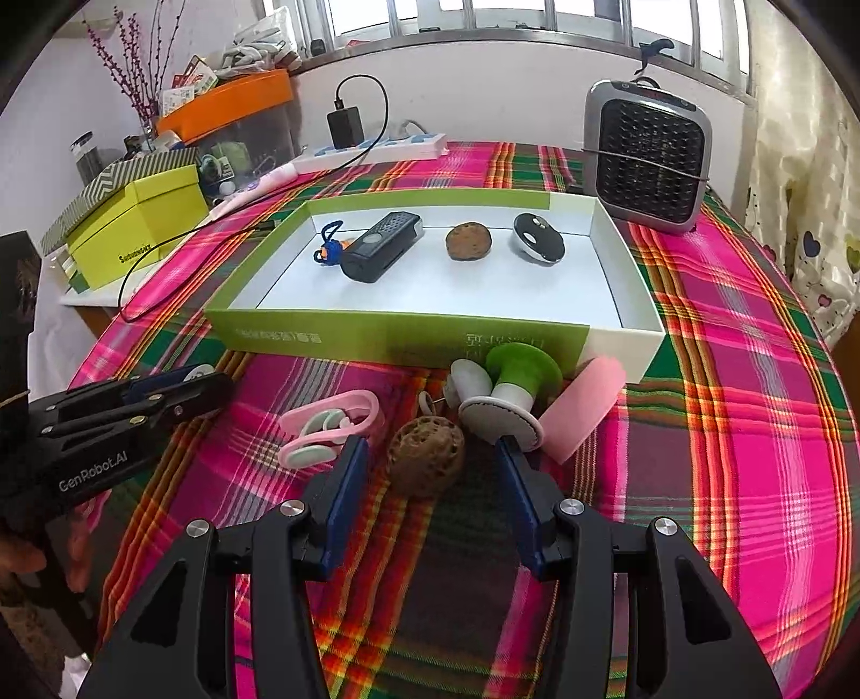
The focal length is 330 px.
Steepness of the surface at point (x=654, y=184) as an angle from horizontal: 85°
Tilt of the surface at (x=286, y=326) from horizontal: 89°
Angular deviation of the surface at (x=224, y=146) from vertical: 1°
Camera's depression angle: 48°
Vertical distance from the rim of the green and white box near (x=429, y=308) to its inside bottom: 3 cm
